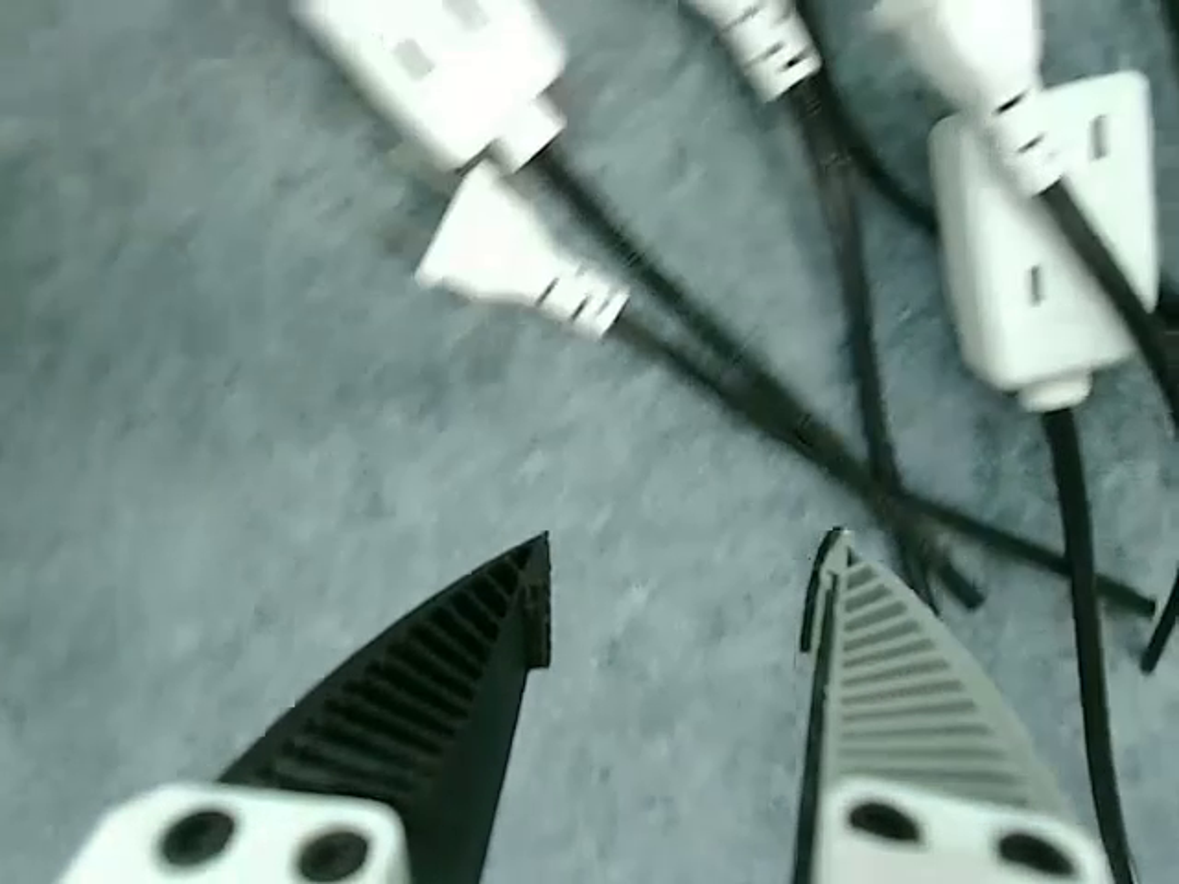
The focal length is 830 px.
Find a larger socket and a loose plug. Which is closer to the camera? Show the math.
Larger socket: pixel (1032, 238), depth ≈ 13.7 cm
Loose plug: pixel (514, 262), depth ≈ 16.4 cm
Comparison: 13.7 < 16.4
Closer: larger socket
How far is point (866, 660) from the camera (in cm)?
9.7
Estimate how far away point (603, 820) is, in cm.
21.5
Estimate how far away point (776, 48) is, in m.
0.143
